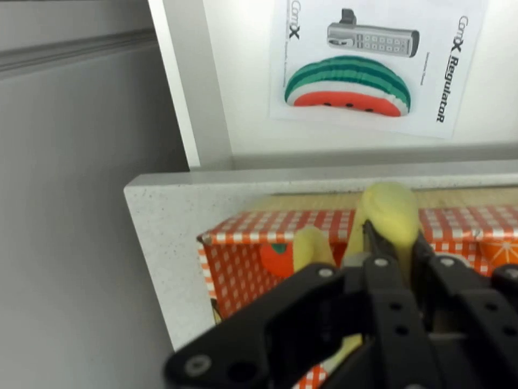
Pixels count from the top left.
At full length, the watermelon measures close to 0.123 metres.
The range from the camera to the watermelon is 0.394 metres.
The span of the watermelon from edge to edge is 0.055 metres.
